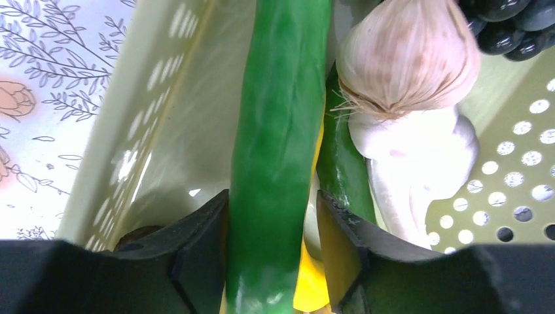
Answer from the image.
what depth is the green cucumber at pixel (281, 98) at
Measure in centimeters.
Answer: 10.6
quick q: the surface at (200, 286) farther from cam than the surface at (242, 220)? Reply YES or NO.
Answer: NO
depth from camera for the surface at (14, 206)
Measure in centimeters.
Answer: 14.6
Say the depth of the surface at (251, 72). Measure in centimeters.
Answer: 11.0
